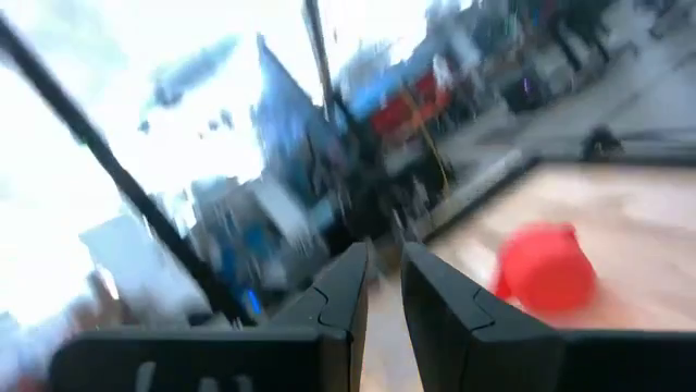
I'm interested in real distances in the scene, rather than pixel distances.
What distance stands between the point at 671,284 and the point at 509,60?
394.2 cm

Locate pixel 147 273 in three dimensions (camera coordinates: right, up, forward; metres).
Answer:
(-1.604, -0.602, 2.752)

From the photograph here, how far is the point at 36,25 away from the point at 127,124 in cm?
106.4

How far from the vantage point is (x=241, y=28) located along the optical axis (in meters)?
3.25

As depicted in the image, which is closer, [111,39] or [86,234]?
[86,234]

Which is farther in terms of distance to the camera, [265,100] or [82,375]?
[265,100]

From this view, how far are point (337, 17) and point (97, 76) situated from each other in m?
2.22

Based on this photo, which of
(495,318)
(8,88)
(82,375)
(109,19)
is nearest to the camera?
(82,375)

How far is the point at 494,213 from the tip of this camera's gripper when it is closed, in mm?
770

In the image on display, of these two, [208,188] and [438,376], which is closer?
[438,376]

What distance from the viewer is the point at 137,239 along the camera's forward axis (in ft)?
9.14

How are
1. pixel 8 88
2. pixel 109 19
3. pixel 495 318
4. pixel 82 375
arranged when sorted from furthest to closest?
pixel 109 19 > pixel 8 88 > pixel 495 318 > pixel 82 375

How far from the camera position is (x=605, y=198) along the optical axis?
561 mm

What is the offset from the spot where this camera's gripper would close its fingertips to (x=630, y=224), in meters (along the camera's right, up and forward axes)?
(0.356, -0.019, 0.355)

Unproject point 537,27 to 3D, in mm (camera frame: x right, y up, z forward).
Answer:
(1972, 1797, 3742)

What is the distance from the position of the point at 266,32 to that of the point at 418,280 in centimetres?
364.4

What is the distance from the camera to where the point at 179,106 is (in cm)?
315.8

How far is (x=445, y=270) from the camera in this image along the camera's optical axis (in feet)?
0.28

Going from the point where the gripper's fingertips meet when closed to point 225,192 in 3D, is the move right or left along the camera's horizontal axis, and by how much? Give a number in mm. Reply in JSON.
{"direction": "left", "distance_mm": 1072}

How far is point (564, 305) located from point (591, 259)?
0.393ft

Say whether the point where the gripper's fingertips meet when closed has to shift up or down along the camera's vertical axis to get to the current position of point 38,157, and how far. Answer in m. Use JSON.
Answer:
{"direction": "up", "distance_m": 0.324}

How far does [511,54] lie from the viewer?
12.214 feet

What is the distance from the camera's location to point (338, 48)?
136.40 inches

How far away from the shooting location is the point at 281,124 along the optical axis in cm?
301.6

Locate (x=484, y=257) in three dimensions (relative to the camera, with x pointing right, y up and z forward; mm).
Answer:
(242, -112, 651)

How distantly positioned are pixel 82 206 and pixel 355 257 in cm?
343.0

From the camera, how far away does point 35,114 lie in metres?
2.73
